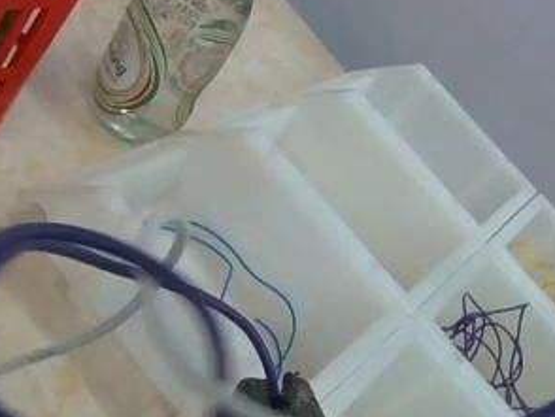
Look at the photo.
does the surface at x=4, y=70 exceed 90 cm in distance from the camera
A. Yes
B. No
B
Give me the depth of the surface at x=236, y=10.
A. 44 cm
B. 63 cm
A
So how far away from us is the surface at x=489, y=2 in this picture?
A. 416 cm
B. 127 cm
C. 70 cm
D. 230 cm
C
